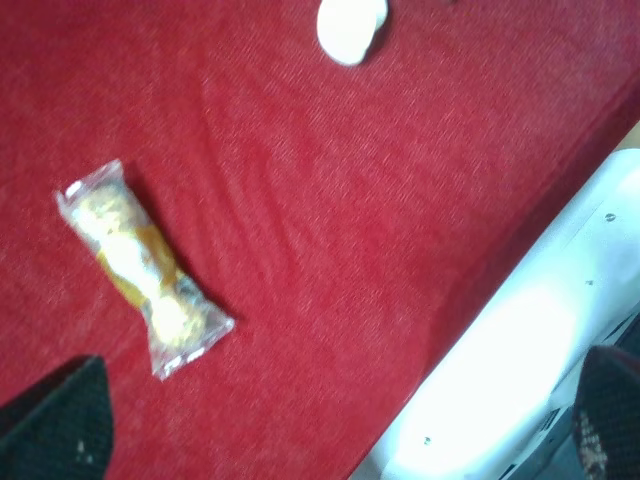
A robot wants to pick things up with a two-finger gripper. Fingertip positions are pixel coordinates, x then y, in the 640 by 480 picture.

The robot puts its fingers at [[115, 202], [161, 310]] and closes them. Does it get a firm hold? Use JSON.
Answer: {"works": false, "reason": "too_narrow"}

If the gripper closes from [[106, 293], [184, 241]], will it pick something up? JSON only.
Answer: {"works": true}

